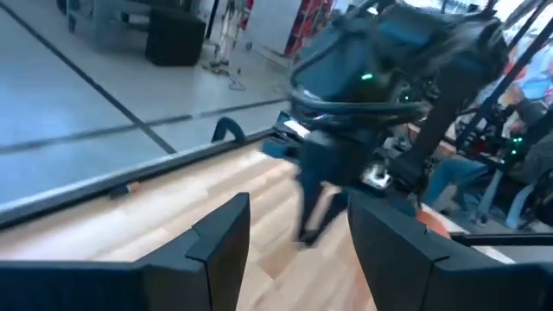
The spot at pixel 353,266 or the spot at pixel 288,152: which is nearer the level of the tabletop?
the spot at pixel 353,266
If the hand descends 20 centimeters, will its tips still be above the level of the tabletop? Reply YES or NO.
YES
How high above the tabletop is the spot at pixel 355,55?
33.2 centimeters
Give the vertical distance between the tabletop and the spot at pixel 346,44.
33.7 centimeters
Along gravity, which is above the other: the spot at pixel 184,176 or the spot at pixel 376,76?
the spot at pixel 376,76
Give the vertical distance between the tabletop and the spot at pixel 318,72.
30.8 centimeters
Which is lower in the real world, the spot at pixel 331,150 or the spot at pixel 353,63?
the spot at pixel 331,150
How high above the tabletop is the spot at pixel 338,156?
25.5 centimeters
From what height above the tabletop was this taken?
35.4 centimeters
